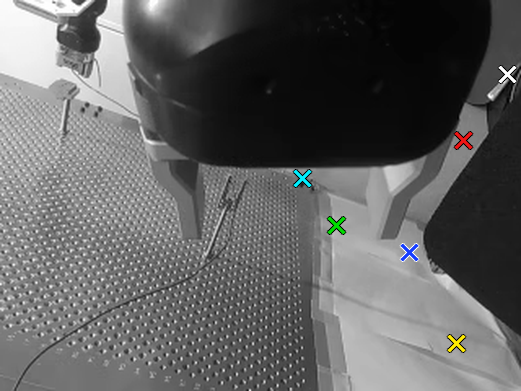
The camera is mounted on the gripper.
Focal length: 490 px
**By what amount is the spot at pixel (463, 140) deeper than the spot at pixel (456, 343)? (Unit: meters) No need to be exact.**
roughly 0.57 m

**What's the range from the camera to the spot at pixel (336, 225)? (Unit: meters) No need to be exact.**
roughly 1.10 m

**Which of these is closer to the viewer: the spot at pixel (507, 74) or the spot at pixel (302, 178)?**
the spot at pixel (302, 178)

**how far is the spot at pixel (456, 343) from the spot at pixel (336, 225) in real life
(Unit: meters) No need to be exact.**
roughly 0.34 m

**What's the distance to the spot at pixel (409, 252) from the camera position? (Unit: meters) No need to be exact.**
roughly 1.14 m

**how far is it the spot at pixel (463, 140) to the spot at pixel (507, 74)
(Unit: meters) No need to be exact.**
roughly 0.23 m

